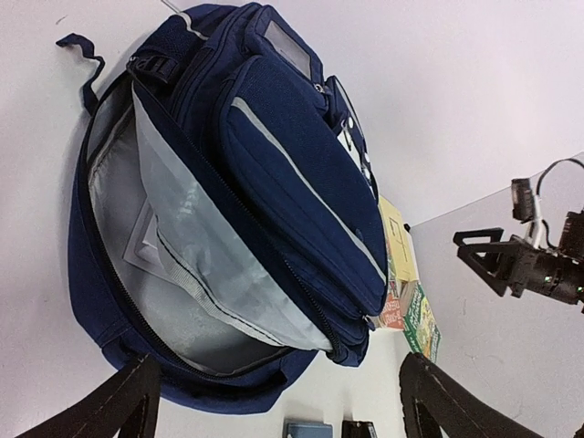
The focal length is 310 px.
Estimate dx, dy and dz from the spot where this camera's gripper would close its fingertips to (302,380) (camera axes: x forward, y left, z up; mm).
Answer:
(231, -21, -143)

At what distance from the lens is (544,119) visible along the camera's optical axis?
55.8 centimetres

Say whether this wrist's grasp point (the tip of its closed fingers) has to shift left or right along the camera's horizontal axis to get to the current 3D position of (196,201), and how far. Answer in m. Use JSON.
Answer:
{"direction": "left", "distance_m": 0.043}

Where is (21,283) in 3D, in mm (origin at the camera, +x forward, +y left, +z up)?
(154, 178, -47)

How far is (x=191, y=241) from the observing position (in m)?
0.159

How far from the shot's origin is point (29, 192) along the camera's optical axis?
0.585ft

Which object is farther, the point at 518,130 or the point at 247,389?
the point at 518,130

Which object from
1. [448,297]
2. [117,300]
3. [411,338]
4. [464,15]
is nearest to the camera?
[117,300]

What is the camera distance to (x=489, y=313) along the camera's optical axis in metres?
0.664

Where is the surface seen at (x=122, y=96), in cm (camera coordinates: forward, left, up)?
(21.8, 13.1, 9.5)

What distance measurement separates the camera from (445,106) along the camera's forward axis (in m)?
0.579

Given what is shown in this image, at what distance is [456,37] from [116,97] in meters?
0.561

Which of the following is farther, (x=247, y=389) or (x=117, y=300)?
(x=247, y=389)

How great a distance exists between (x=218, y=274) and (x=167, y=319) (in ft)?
0.363

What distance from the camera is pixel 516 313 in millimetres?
608

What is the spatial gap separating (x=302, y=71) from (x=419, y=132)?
0.430 metres

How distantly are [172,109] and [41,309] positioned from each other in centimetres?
16.4

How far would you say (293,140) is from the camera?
0.222 m

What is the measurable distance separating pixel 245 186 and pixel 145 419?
0.122m

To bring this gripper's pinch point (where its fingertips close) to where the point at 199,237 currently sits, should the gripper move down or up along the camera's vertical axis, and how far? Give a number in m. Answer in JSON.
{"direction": "up", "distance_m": 0.039}

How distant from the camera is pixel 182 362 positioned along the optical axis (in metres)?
0.163

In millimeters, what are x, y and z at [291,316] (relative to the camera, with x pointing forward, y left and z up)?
(156, -4, -54)

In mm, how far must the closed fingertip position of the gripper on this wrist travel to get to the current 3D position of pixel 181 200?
98

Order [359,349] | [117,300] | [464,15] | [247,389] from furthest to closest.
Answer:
[464,15] > [359,349] > [247,389] > [117,300]

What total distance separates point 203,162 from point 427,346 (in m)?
0.688

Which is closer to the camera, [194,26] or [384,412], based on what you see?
[194,26]

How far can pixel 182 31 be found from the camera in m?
0.264
